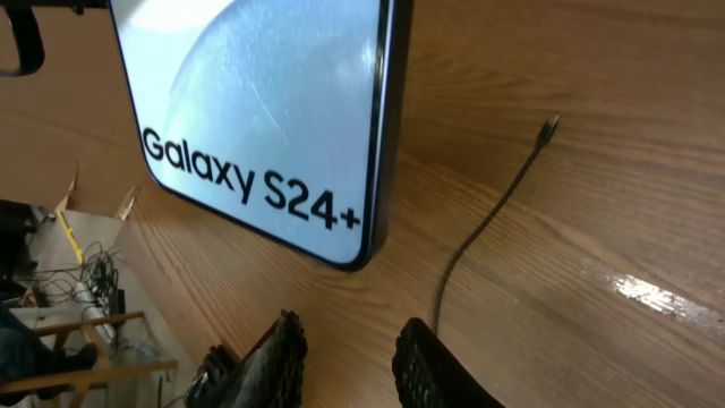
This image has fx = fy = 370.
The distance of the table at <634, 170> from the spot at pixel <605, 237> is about 6.3 cm.
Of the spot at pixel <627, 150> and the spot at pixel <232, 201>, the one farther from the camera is the spot at pixel <627, 150>.
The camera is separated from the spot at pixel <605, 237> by 31.7 cm.
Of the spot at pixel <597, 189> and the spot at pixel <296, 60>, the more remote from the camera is the spot at pixel <597, 189>.
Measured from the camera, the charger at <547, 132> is 36.0 cm away.
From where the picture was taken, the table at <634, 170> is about 31.6 cm away.
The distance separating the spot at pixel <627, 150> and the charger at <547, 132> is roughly 6.8 cm.
